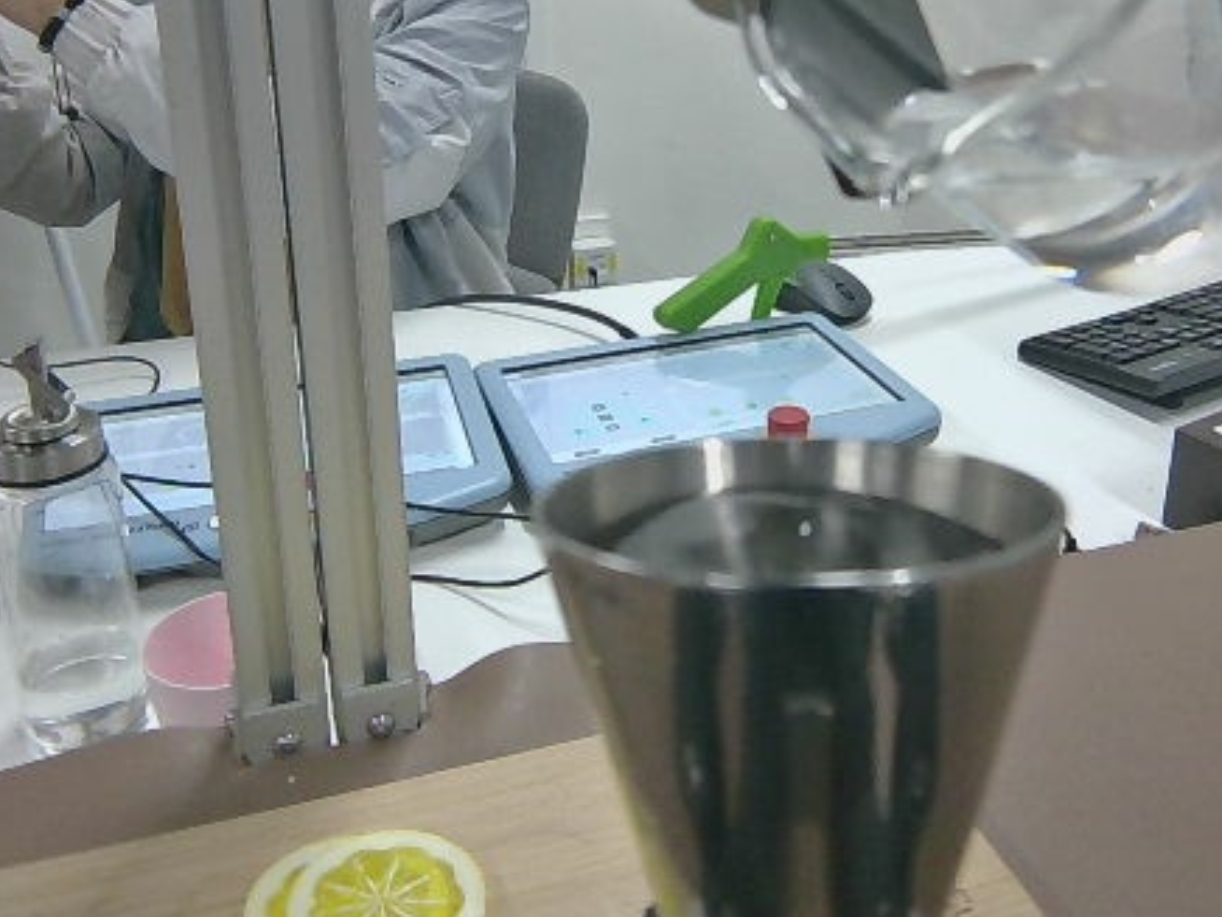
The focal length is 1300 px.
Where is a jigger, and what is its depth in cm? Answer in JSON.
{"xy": [802, 618], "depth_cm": 9.5}
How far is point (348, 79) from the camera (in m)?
0.41
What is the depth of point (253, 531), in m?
0.44
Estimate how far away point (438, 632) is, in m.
0.70
